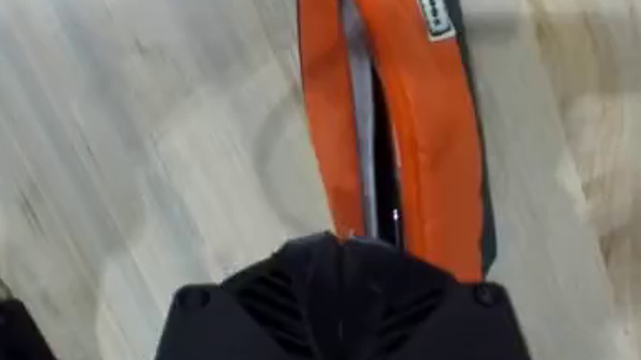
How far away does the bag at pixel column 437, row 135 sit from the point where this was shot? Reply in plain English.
The camera is separated from the bag at pixel column 437, row 135 by 257 mm.
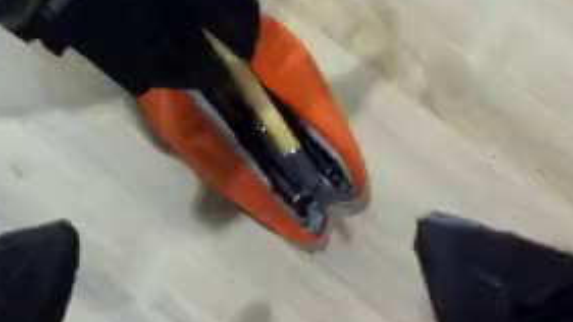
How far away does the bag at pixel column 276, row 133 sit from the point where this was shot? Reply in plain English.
The camera is separated from the bag at pixel column 276, row 133 by 421 mm.
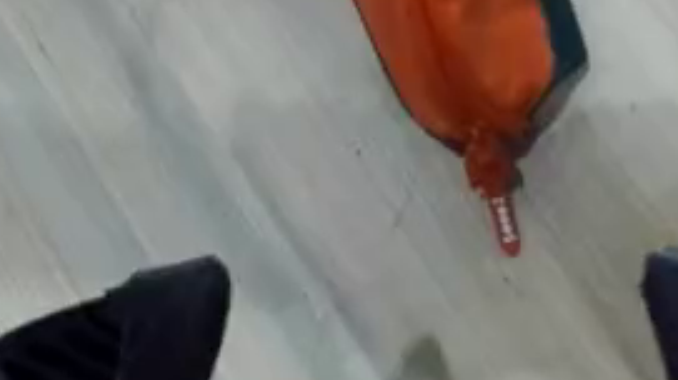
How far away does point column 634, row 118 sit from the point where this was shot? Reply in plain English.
The camera is separated from point column 634, row 118 by 367 mm.
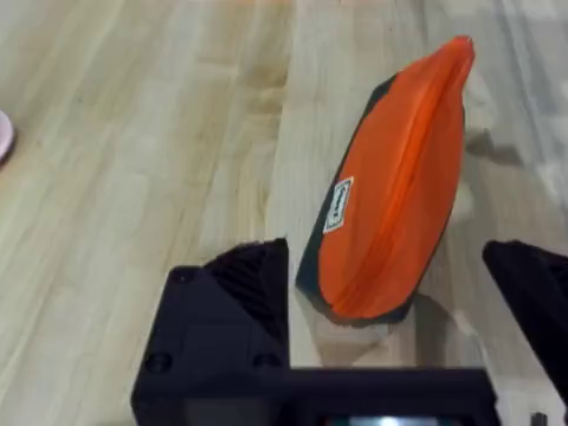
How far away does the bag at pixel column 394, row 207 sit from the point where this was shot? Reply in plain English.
The camera is separated from the bag at pixel column 394, row 207 by 226 mm.
